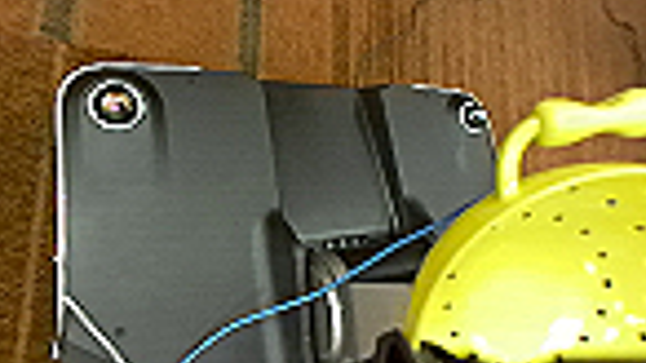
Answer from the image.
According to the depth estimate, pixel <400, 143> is 0.609 m from the camera.
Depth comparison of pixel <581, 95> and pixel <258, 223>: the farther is pixel <581, 95>.
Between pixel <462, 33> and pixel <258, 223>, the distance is 0.952 m.
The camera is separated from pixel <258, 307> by 0.436 m.
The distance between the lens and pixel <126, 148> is 0.439 m.
